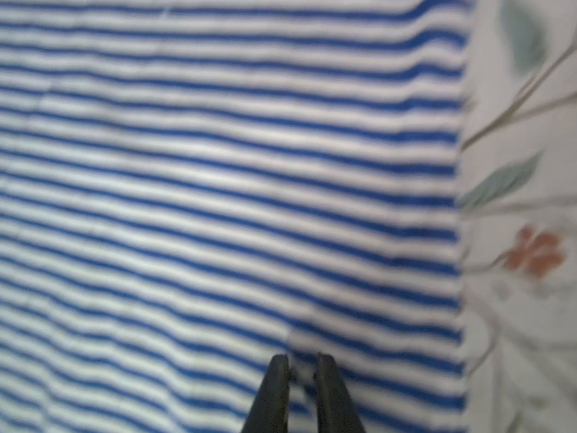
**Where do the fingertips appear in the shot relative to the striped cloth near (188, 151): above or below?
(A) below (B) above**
A

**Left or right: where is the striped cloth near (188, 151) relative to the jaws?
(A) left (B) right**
A

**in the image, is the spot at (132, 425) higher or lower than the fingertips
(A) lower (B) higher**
A

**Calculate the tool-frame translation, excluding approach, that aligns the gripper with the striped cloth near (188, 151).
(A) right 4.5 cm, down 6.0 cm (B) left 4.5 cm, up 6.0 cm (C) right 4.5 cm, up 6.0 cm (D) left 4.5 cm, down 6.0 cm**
B

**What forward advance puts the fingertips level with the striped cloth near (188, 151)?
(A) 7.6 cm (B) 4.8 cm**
B

